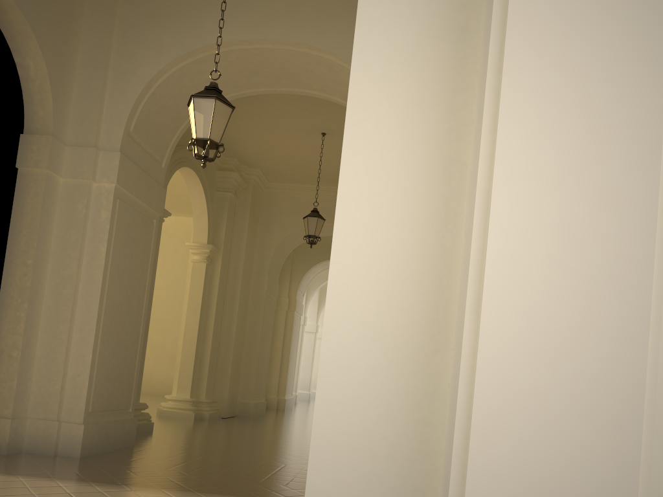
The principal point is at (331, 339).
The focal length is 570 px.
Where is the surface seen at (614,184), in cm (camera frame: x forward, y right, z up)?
(194, 97, 53)

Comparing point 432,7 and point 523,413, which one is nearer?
point 523,413

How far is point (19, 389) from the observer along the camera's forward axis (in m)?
7.03

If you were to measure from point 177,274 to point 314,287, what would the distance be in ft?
22.4

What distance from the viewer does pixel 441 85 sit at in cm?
244

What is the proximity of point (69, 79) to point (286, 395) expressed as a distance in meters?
14.2

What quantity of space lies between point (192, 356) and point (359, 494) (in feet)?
39.2

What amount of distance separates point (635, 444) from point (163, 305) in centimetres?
2044

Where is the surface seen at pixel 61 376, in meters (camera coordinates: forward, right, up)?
(7.23, -3.45, -0.48)

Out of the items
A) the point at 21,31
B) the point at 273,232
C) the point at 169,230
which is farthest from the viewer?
the point at 169,230

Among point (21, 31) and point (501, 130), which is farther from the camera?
point (21, 31)

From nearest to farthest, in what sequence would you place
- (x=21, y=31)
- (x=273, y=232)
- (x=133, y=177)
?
(x=21, y=31), (x=133, y=177), (x=273, y=232)

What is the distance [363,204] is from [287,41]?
5.94 meters

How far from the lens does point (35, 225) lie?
7108mm

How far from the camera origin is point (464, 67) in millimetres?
2437

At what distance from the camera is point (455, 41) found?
2.45 m

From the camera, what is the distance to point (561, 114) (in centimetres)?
198

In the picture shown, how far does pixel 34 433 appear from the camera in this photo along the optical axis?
282 inches

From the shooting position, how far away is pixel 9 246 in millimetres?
7130

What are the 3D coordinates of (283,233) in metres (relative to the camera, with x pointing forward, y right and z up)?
(15.94, -1.34, 2.95)

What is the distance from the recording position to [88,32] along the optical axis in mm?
7575

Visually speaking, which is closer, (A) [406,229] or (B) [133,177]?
(A) [406,229]

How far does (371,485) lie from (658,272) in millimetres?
1324
